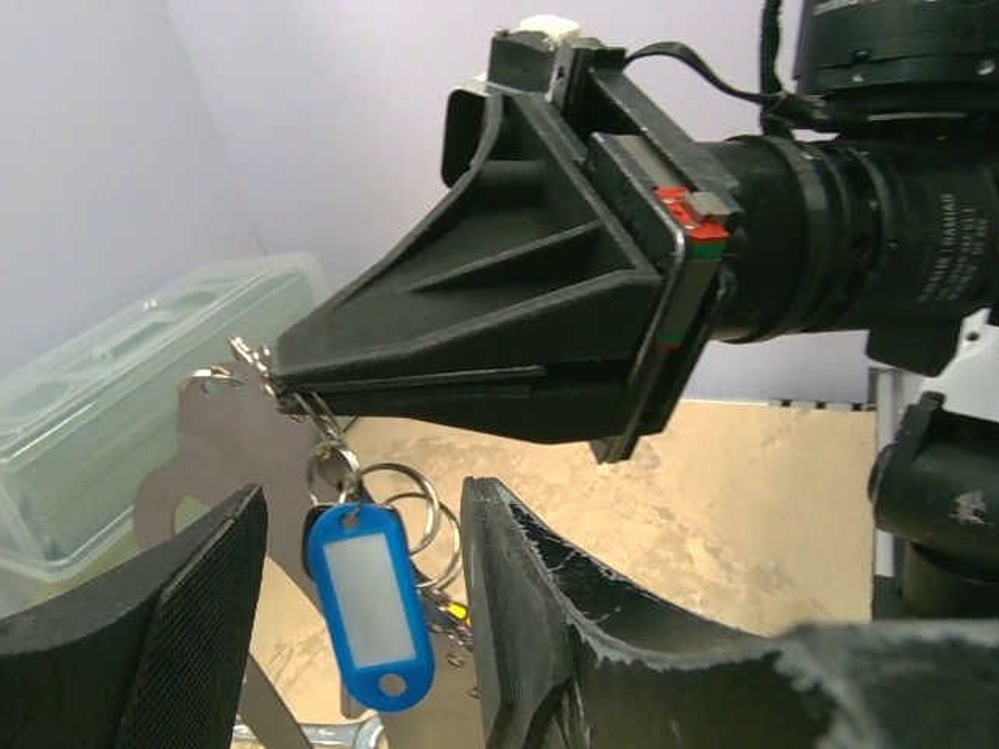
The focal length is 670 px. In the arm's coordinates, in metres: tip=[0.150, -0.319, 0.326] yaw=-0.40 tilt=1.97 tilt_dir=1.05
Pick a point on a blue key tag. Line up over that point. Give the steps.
Blue key tag: pixel (369, 601)
Where the gripper would land: (372, 490)
Error right in the picture ≈ -0.003 m
Error up in the picture ≈ -0.022 m
Picture right, in the arm's axes = (cos(yaw), sin(yaw)) = (cos(-0.40), sin(-0.40)) = (0.921, -0.389)
Picture up, in the arm's axes = (-sin(yaw), cos(yaw)) = (0.389, 0.921)
Move = error right * picture right + error up * picture up = -0.003 * (0.921, -0.389) + (-0.022) * (0.389, 0.921) = (-0.011, -0.019) m
New position = tip + move = (0.150, -0.319) + (-0.011, -0.019) = (0.139, -0.338) m
Length of the move = sqrt((-0.011)^2 + (-0.019)^2) = 0.022 m
Lined up before moving (within 0.02 m)? 0.022 >= 0.02, so no
